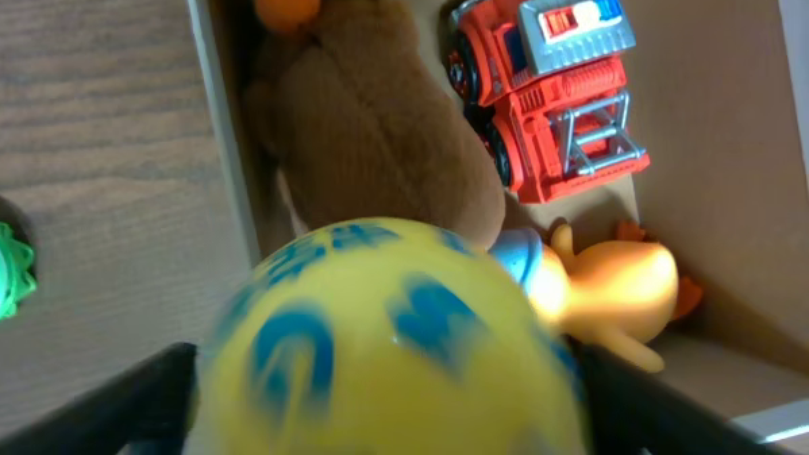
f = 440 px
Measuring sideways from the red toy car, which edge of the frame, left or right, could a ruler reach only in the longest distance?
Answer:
left
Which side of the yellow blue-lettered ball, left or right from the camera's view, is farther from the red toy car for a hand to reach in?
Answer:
left
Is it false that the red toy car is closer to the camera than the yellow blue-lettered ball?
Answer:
yes
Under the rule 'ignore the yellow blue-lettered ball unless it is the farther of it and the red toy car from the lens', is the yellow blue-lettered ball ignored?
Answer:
yes
